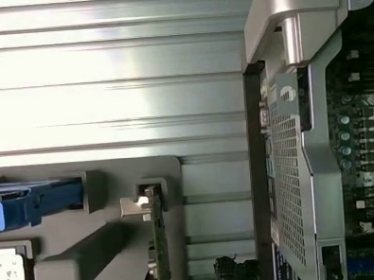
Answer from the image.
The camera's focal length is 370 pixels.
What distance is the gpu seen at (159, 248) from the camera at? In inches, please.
~11.4 inches
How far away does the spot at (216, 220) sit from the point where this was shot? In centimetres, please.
~36.3 centimetres
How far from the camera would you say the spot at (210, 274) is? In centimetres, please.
~36.2 centimetres
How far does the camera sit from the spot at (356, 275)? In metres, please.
~0.335 metres
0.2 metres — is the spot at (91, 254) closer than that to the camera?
no
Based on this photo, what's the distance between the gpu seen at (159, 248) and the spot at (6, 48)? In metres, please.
~0.252 metres
